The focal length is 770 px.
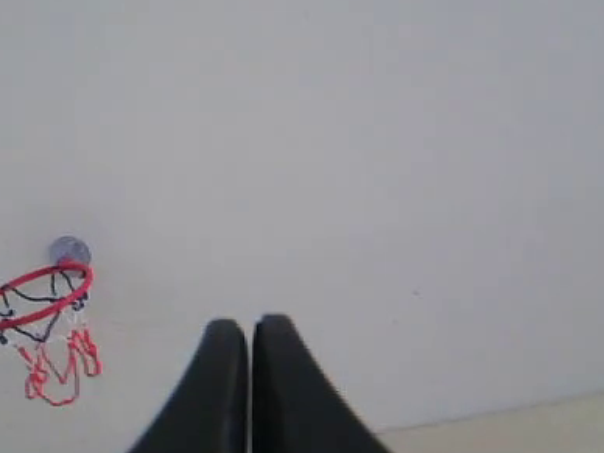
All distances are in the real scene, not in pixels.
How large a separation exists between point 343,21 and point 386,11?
1.42 inches

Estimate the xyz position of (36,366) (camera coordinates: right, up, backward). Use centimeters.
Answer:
(-25.1, -13.2, -72.5)

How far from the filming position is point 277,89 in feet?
2.127

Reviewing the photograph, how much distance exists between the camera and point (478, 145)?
64.7 cm

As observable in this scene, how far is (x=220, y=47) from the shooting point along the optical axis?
0.643 meters

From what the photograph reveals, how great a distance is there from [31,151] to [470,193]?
1.281 ft

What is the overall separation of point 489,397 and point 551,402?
52 mm

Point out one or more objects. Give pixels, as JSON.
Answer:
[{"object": "red-ringed string-net hoop", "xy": [33, 302]}]

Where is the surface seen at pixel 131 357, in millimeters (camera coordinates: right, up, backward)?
(-161, -123, -728)

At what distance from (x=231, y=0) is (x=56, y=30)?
0.516 feet

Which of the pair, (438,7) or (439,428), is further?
(439,428)

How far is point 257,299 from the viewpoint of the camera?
700 mm

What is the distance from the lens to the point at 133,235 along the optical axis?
2.284 ft

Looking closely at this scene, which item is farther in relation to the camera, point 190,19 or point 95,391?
point 95,391

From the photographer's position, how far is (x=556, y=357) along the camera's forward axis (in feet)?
2.265

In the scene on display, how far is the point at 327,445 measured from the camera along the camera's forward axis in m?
0.083

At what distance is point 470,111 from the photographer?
0.640m
